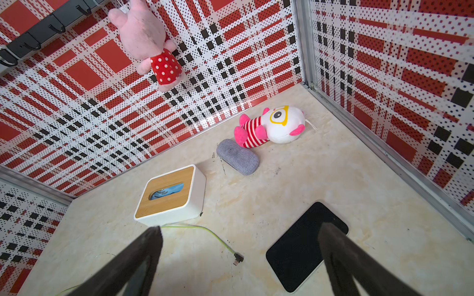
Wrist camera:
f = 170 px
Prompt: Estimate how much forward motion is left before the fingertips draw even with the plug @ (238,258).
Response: Around 5.4 in forward.

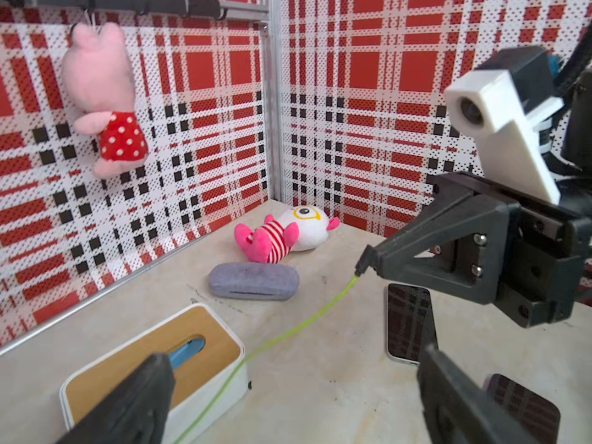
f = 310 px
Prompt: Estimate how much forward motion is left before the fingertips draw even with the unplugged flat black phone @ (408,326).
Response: Around 10.8 in forward.

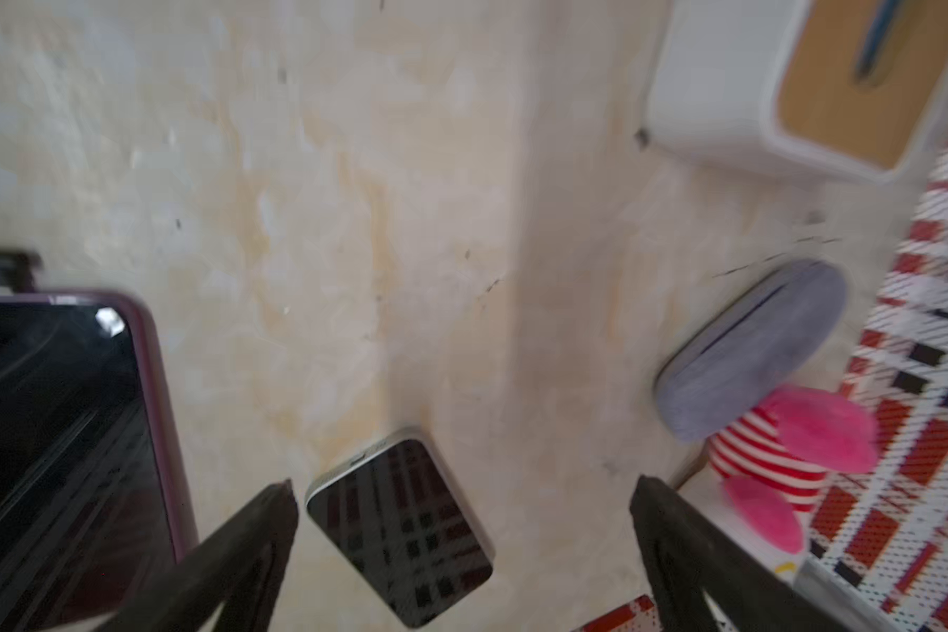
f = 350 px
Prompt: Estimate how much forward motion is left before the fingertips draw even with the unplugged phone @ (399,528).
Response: Around 3.0 in forward.

